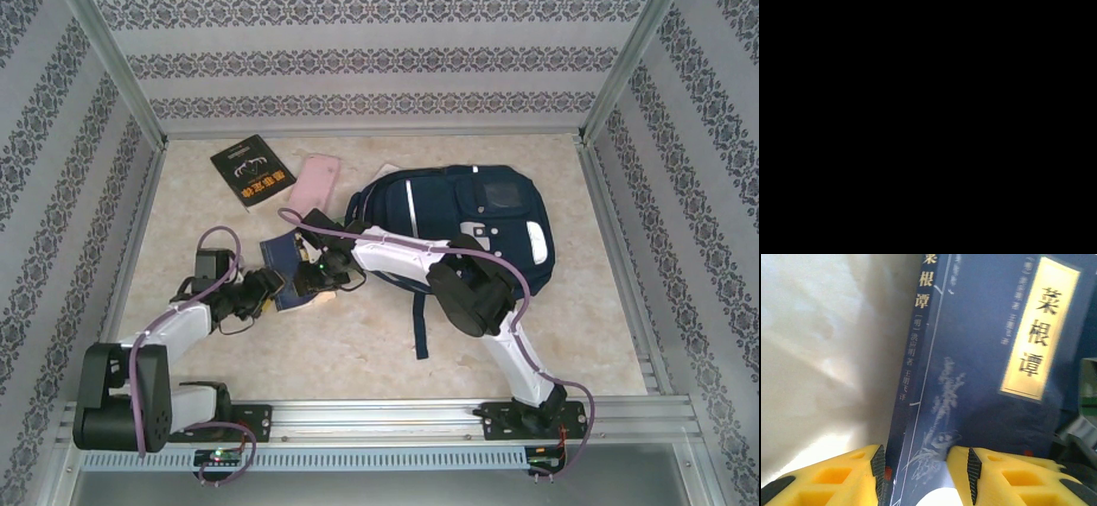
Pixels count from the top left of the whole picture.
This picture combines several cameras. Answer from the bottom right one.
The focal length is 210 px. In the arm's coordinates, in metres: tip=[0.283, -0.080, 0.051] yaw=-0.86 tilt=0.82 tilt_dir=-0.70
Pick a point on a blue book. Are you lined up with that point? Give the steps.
Blue book: pixel (918, 385)
Spot straight below the gripper: (912, 447)
Offset right in the image ≈ 0.004 m
Offset up in the image ≈ 0.031 m
Image right, in the arm's axes = (cos(yaw), sin(yaw)) = (cos(-0.86), sin(-0.86)) = (0.652, -0.758)
Image up, in the arm's axes = (-sin(yaw), cos(yaw)) = (0.758, 0.652)
Move = offset right · image right + offset up · image up = 0.004 · (0.652, -0.758) + 0.031 · (0.758, 0.652) = (0.026, 0.017) m
Target = tip + move = (0.283, -0.080) + (0.026, 0.017) = (0.309, -0.063) m
Length of the move = √(0.026² + 0.017²) = 0.031 m
Lined up (within 0.02 m)? 0.031 ≥ 0.02, so no
